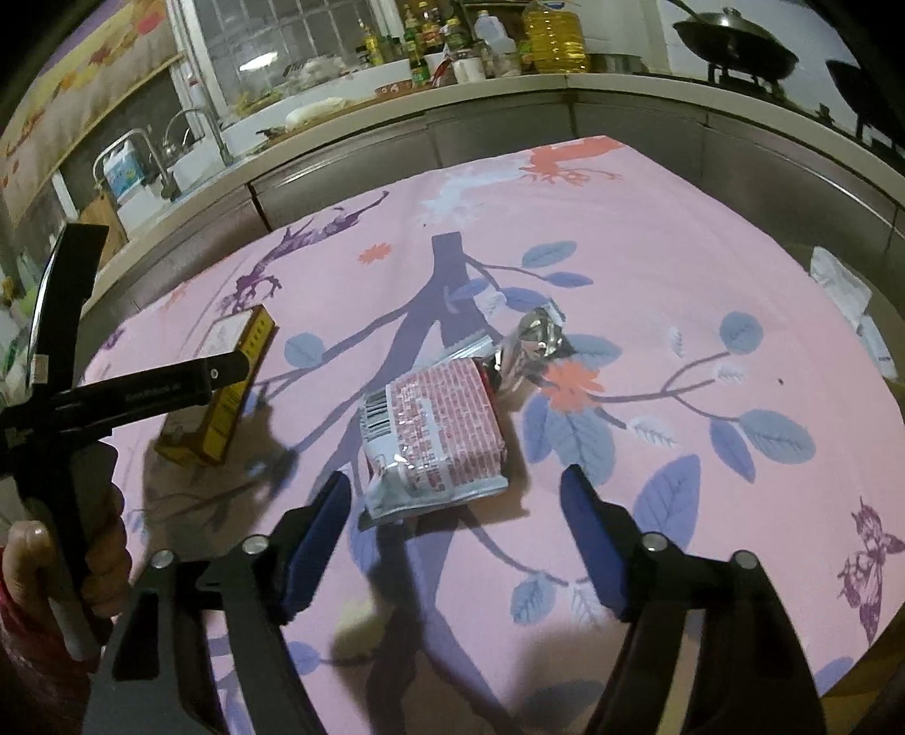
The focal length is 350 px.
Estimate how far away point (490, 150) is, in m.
0.643
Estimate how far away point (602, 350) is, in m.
0.157
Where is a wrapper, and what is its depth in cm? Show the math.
Pixel: (436, 430)
Edges: (362, 437), (496, 423)
Size in pixels = sqrt((496 - 362)^2 + (437 - 423)^2) = 135 px
Real size ≈ 4.8 cm
Distance = focal length * real size / size in pixels = 350 * 4.8 / 135 = 12.4 cm
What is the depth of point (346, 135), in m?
0.520
